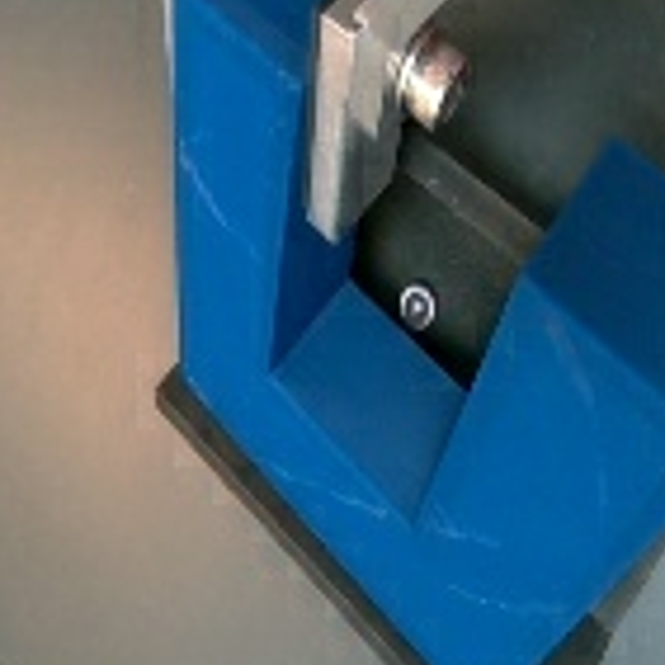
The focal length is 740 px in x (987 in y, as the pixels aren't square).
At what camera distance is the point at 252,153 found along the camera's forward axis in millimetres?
130

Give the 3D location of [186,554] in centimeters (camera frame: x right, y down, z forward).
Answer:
(-5.0, 5.6, 24.8)

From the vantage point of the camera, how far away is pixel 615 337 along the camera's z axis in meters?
0.104

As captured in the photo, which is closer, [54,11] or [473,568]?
[473,568]

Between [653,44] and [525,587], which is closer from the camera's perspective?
[525,587]

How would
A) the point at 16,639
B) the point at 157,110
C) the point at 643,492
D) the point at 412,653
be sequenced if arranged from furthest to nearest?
the point at 16,639 > the point at 157,110 > the point at 412,653 > the point at 643,492

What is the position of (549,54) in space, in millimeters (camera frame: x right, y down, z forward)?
(55, -54, 195)

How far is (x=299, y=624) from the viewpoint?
0.769ft

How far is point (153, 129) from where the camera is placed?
0.240 m

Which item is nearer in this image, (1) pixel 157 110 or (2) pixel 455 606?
(2) pixel 455 606

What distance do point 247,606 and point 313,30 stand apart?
0.165 meters

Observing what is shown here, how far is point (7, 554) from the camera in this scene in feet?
0.916

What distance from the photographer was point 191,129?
0.460ft

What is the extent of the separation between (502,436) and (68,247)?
0.183m

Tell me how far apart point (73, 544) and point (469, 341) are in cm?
15.8

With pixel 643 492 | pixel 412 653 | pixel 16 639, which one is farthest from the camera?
pixel 16 639

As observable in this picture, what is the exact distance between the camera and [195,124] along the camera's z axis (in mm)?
138

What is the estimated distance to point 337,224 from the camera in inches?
5.26

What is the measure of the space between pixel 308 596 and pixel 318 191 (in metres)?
0.131

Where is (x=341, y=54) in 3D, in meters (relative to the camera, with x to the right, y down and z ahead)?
(0.001, -0.031, 0.109)

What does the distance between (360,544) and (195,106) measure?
0.087 meters

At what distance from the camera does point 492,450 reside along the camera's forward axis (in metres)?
0.130

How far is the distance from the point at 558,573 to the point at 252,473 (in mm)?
87
